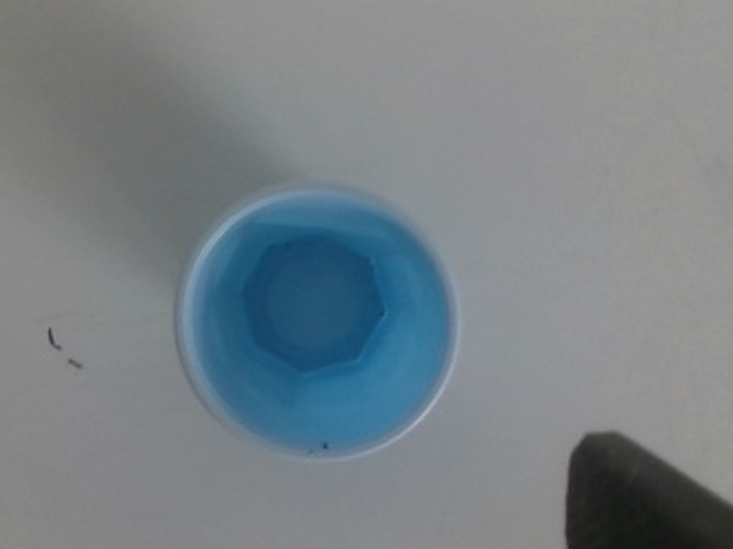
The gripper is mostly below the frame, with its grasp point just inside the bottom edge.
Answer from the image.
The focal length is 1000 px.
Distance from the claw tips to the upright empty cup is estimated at two hundred thirteen millimetres.
